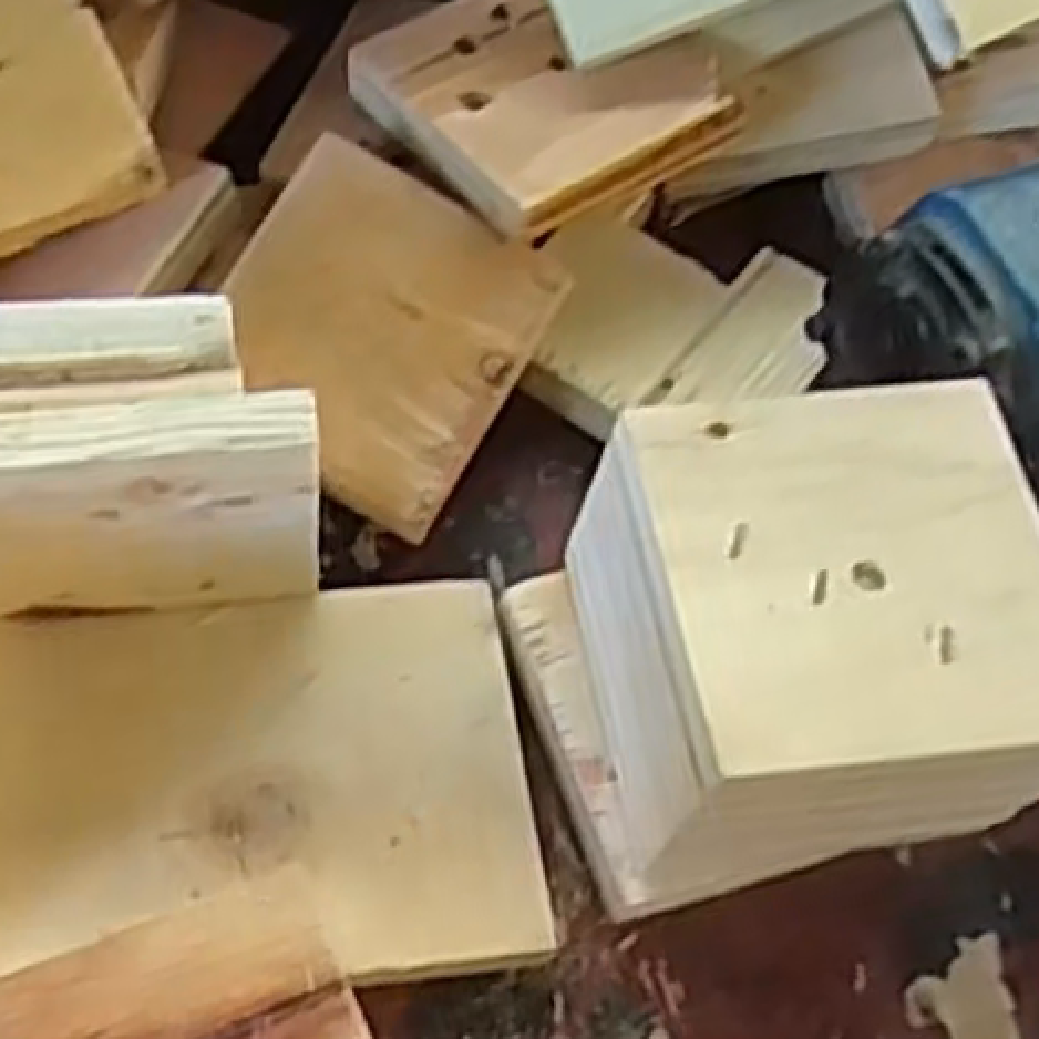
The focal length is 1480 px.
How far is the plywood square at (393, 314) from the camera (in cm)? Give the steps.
Opposite edges: (486, 225), (325, 492)
Real size ≈ 9.0 cm
Size in pixels = sqrt((486 - 325)^2 + (492 - 225)^2) = 312 px
Depth = focal length * real size / size in pixels = 1480 * 9.0 / 312 = 42.7 cm
